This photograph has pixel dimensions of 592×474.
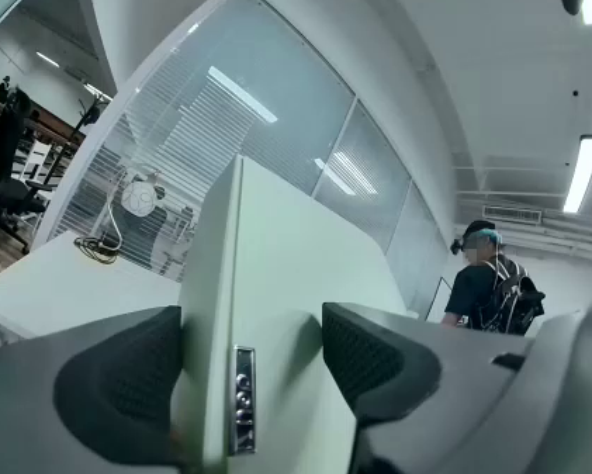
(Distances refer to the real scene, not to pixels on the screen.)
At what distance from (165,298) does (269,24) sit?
1.49m

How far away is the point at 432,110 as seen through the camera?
7.136 ft

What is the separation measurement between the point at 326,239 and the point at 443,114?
319.7 cm

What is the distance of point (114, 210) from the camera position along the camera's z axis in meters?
0.66

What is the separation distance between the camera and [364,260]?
15.6 cm

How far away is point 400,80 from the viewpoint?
5.459ft

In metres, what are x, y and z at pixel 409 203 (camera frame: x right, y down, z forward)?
(1.140, -0.308, 2.037)

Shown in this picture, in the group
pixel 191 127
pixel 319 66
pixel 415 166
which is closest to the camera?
pixel 191 127

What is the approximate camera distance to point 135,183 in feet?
1.91

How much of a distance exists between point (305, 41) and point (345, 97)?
45.7 cm

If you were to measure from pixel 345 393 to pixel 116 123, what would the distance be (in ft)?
3.31

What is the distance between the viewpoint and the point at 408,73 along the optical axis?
69.13 inches

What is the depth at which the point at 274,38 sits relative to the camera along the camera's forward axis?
0.89 m

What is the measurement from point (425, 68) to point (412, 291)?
2.50 metres

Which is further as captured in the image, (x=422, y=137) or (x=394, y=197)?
(x=422, y=137)

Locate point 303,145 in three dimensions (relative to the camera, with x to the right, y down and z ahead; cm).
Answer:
(5.2, -51.5, 113.9)

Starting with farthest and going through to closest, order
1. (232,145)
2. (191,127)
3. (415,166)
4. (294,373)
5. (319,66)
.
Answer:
(415,166)
(319,66)
(232,145)
(191,127)
(294,373)

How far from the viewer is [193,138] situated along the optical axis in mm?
790

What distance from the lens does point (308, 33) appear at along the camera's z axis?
1.00 m

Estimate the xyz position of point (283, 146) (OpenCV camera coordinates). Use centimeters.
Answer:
(-5.7, -47.9, 106.6)

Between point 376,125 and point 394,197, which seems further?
point 394,197

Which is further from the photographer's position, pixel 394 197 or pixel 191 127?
pixel 394 197

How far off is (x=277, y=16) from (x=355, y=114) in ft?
2.72
